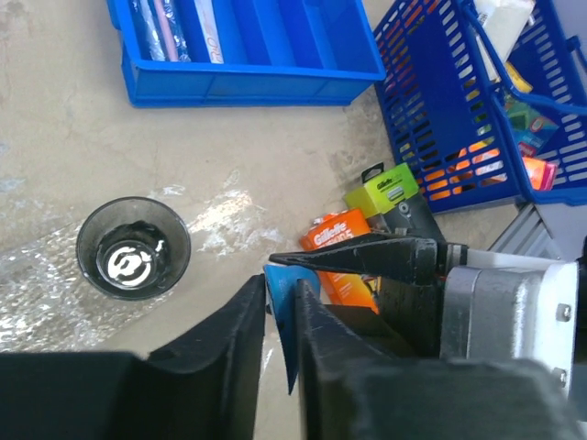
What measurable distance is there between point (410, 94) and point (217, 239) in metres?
0.366

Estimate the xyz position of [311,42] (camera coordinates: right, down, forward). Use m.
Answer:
(0.017, -0.259, 0.510)

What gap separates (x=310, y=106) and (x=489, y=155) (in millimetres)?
261

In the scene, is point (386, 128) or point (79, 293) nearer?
point (79, 293)

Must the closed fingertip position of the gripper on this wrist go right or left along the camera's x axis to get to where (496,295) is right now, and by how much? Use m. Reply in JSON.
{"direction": "right", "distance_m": 0.068}

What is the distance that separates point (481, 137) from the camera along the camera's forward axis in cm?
44.5

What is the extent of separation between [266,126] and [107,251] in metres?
0.265

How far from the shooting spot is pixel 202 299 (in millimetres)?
402

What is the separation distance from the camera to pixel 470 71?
1.471ft

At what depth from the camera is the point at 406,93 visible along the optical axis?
55.7cm

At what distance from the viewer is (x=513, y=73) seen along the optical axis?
58.2 cm

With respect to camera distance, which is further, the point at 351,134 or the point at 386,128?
the point at 386,128

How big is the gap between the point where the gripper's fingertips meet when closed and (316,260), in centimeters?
7.2

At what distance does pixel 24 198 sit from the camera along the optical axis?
0.344 metres

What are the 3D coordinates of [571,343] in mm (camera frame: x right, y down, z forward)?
(86, 38, 112)

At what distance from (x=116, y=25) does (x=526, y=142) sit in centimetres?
60.3

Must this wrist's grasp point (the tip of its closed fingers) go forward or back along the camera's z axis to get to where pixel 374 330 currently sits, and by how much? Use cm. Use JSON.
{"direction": "forward", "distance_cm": 3.3}

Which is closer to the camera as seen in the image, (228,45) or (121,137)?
(121,137)

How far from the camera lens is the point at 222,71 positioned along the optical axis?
0.388m

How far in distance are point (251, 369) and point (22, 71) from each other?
0.455 m

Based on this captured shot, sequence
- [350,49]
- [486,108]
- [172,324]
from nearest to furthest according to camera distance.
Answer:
[172,324] → [486,108] → [350,49]

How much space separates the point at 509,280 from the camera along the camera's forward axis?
10.7cm

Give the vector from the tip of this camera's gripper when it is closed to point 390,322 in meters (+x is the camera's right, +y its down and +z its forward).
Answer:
(0.057, 0.030, 0.045)

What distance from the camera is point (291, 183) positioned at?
49.7 cm

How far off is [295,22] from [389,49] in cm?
16.0

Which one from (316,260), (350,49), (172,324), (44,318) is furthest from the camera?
(350,49)

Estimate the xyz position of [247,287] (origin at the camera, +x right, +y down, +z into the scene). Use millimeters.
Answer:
(-18, 22, 122)
